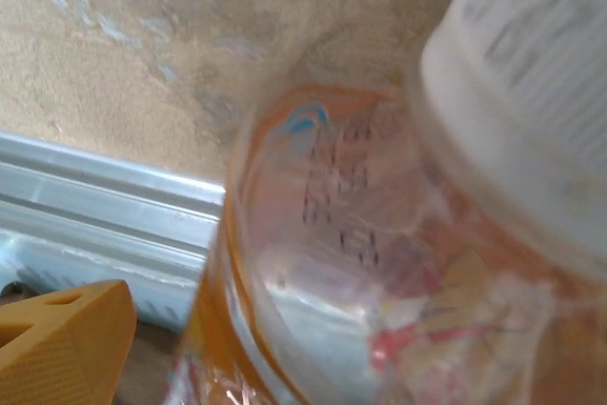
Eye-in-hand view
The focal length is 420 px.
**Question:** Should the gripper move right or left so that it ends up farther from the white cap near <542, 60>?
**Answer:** Left.

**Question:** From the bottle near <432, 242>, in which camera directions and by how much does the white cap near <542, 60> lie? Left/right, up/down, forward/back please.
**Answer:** Right 0.5 inches, up 1.2 inches and back 0.7 inches.

